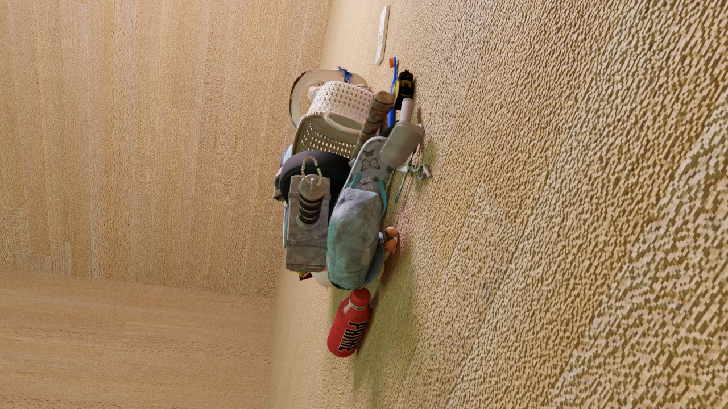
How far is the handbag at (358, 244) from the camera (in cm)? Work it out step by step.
Opposite edges: (354, 188), (354, 289)
Real size parallel to the image plane ≈ 17.3 cm
Size in the image = 289 - 188 = 101 px
Focal length ≈ 520 px
Distance = focal length × real size / size in the image = 520 × 17.3 / 101 = 89.1 cm
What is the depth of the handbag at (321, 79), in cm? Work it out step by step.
Opposite edges: (291, 122), (364, 78)
Real size parallel to the image plane ≈ 22.2 cm
Size in the image = √((364 - 291)² + (122 - 78)²) = 85 px
Distance = focal length × real size / size in the image = 520 × 22.2 / 85 = 135.8 cm
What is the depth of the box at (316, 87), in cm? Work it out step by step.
Opposite edges: (307, 96), (369, 87)
Real size parallel to the image plane ≈ 15.1 cm
Size in the image = √((369 - 307)² + (96 - 87)²) = 63 px
Distance = focal length × real size / size in the image = 520 × 15.1 / 63 = 124.6 cm
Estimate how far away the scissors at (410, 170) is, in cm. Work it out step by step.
Opposite edges: (394, 202), (432, 174)
Real size parallel to the image plane ≈ 7.6 cm
Size in the image = √((432 - 394)² + (202 - 174)²) = 47 px
Distance = focal length × real size / size in the image = 520 × 7.6 / 47 = 84.1 cm
